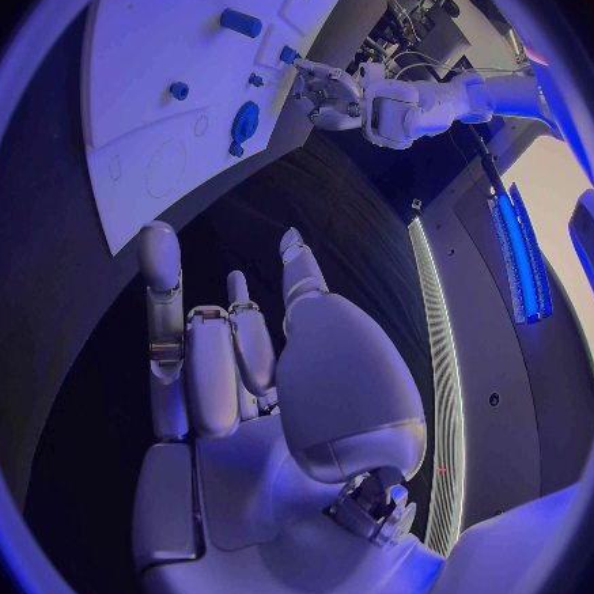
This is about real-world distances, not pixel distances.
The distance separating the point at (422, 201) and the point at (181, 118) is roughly 373 cm.
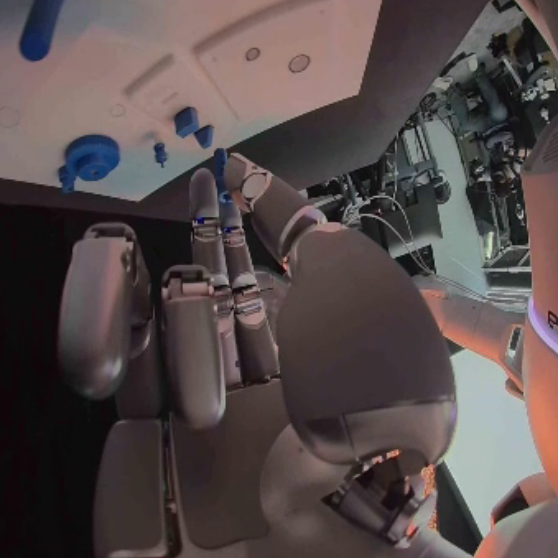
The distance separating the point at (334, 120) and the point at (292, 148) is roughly 9 cm.
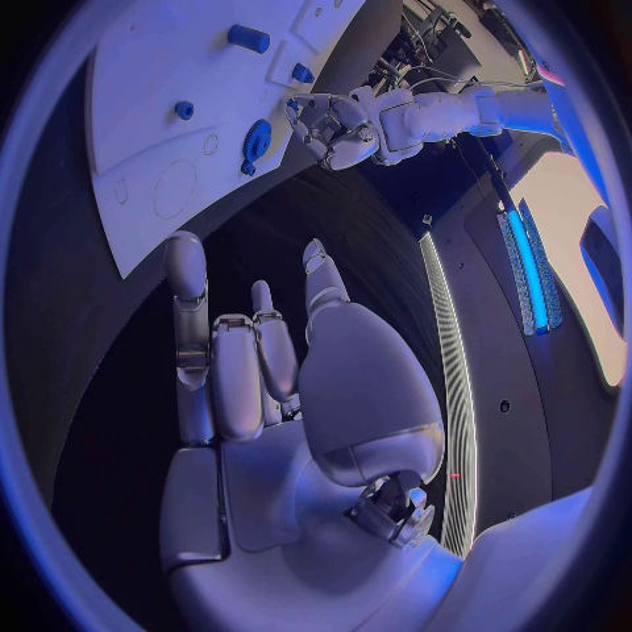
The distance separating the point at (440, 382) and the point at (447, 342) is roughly 48 cm.
